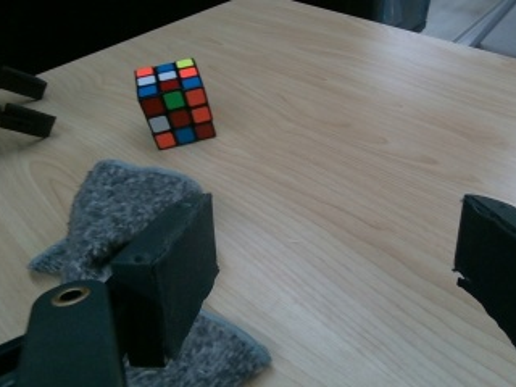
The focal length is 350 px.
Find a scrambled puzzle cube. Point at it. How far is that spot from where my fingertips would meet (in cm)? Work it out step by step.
Where the fingertips would meet: at (334, 213), depth ≈ 11.2 cm
Scrambled puzzle cube: at (171, 92), depth ≈ 29.7 cm
Ahead = object depth - fingertip depth = 29.7 - 11.2 = 18.5 cm
Right of the fingertips ≈ -12.4 cm
Down from the fingertips ≈ -9.2 cm
Straight-line distance = √(ahead² + right² + down²) = √(18.5² + (-12.4)² + (-9.2)²) = 24.1 cm
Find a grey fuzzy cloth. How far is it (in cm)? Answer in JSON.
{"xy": [126, 192], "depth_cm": 21.4}
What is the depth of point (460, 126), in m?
0.345
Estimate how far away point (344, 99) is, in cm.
38.4
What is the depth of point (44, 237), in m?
0.264
